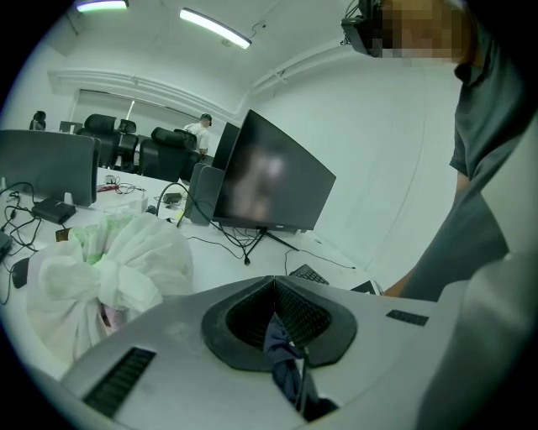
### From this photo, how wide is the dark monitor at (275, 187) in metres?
0.371 m

